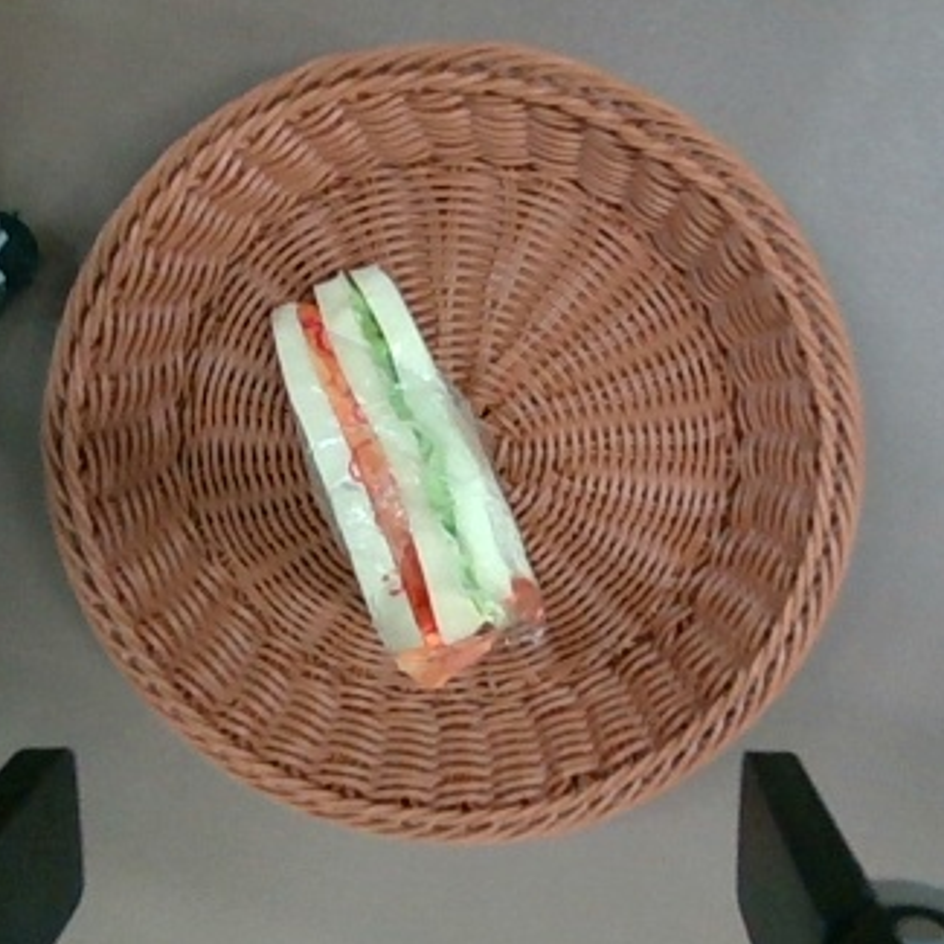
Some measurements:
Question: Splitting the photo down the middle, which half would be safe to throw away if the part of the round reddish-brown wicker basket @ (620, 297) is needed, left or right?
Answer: Left

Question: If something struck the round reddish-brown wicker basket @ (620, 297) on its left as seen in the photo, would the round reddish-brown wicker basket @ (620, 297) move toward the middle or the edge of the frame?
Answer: The edge

